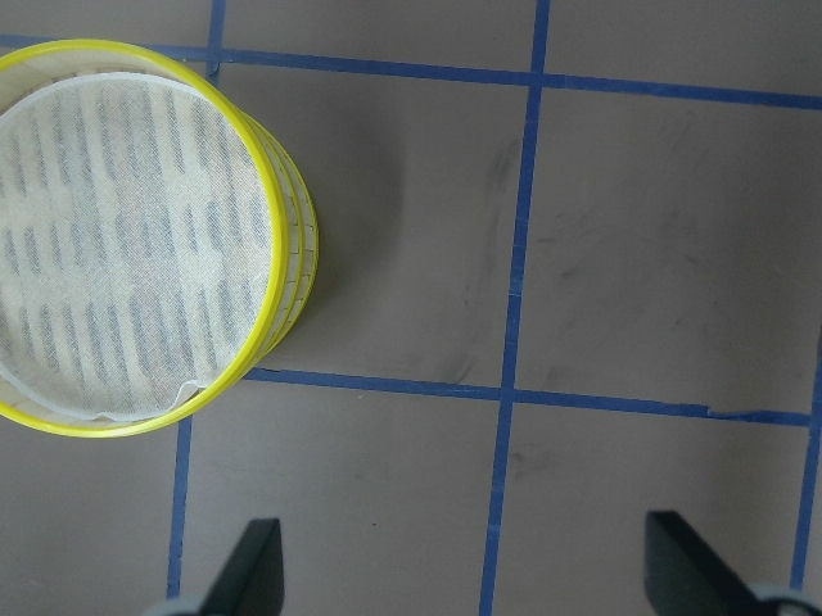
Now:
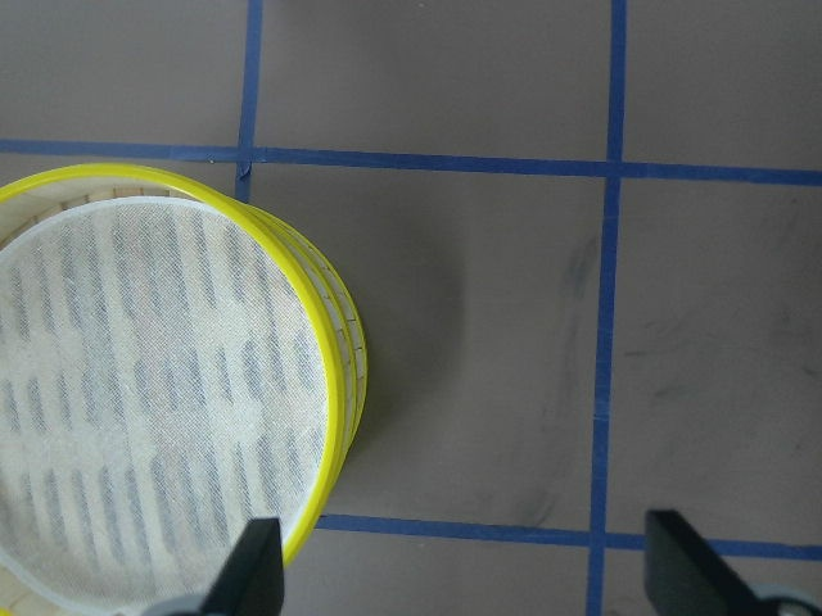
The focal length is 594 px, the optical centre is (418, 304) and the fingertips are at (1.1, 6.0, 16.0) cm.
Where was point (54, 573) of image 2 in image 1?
[48, 389]
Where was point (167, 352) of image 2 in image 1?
[143, 208]
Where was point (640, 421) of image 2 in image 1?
[547, 297]
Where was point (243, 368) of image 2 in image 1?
[207, 224]
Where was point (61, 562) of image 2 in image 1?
[53, 381]
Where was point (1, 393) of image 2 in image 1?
[2, 239]
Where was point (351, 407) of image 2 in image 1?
[297, 264]
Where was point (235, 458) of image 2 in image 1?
[199, 298]
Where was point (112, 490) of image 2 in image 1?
[96, 322]
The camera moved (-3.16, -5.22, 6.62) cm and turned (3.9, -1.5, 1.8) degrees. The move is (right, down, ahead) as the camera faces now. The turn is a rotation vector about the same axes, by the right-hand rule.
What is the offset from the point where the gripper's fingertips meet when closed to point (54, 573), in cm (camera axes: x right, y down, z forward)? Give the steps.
Match in image 1: (48, 389)
Lens distortion: small
Without the rotation = (48, 389) rotated by (-3.9, 1.5, -1.8) degrees = (68, 440)
Disparity in y = 440 - 573 = -133 px
Pixels from centre = 440 - 304 = 136 px
Depth = (focal length * move down - pixels from centre * move ahead) / disparity = (594 * (-5.22) - 136 * 6.62) / (-133) = (-3100.68 - 900.32) / (-133) = -4001 / (-133) = 30.1 cm
Right of the camera ~ -18.6 cm
Down from the camera ~ 13.8 cm
Offset = (right, down, depth) - fingertips = (-18.6, 13.8, 30.1) - (1.1, 6.0, 16.0) = (-19.7, 7.8, 14.1) cm
Between the fingers? no
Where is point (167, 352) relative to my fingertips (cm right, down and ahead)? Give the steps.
Match in image 1: (143, 208)
Lens distortion: small
Without the rotation = (143, 208) rotated by (-3.9, 1.5, -1.8) degrees = (162, 258)
Disparity in y = 258 - 352 = -94 px
Pixels from centre = 258 - 304 = -46 px
Depth = (focal length * move down - pixels from centre * move ahead) / disparity = (594 * (-5.22) - (-46) * 6.62) / (-94) = (-3100.68 - (-304.52)) / (-94) = -2796.16 / (-94) = 29.7 cm
Right of the camera = (x - centre x) * depth / focal length = (167 - 418) * 29.7 / 594 = -12.5 cm
Down from the camera = (y - centre y) * depth / focal length = (352 - 304) * 29.7 / 594 = 2.4 cm
Offset = (right, down, depth) - fingertips = (-12.5, 2.4, 29.7) - (1.1, 6.0, 16.0) = (-13.6, -3.6, 13.7) cm
Between the fingers? no
